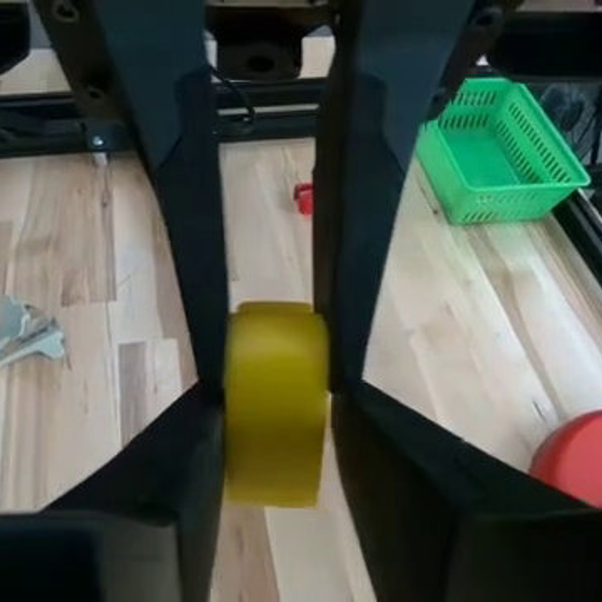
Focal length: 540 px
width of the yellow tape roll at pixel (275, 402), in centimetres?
1.8

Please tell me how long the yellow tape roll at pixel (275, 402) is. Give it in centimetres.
3.9

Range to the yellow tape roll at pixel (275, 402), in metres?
0.092

